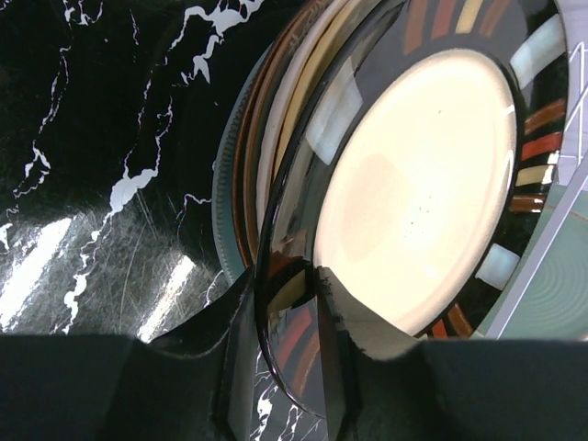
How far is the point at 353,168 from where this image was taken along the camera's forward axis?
14.7 cm

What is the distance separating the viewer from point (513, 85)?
0.186 m

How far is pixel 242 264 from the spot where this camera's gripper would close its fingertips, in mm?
27

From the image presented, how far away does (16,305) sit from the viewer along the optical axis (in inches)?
6.30

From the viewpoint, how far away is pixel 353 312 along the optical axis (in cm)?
9.1

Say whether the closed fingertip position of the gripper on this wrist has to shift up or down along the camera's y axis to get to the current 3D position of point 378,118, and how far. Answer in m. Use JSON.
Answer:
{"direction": "up", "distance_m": 0.062}

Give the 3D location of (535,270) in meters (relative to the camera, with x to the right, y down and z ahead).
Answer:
(0.206, 0.040, 0.305)

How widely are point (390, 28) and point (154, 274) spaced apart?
166mm

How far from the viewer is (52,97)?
0.465 ft

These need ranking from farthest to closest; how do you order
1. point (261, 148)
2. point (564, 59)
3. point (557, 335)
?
point (564, 59) > point (261, 148) > point (557, 335)

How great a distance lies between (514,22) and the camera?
0.158 metres

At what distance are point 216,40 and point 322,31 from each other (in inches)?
3.19

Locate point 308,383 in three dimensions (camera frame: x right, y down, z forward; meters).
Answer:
(0.006, 0.071, 0.158)

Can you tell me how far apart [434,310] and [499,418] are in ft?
0.711

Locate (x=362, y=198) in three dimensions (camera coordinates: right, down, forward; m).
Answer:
(0.029, -0.011, 0.158)

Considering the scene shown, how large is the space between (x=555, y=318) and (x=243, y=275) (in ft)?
0.981

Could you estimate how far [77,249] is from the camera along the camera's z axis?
16.8cm

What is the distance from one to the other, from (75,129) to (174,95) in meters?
0.046

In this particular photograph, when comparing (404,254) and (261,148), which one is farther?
(404,254)

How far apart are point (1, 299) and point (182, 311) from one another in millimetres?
92

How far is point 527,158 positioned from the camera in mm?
220

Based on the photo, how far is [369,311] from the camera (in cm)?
9.3

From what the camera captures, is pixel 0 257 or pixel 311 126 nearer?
pixel 311 126

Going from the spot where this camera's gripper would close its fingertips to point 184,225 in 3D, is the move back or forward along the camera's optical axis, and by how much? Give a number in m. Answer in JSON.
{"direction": "forward", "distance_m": 0.052}

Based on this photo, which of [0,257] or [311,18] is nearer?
[311,18]

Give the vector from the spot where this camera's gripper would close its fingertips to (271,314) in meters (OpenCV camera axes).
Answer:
(-0.007, 0.013, -0.022)

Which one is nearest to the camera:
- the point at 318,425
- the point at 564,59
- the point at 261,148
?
the point at 261,148
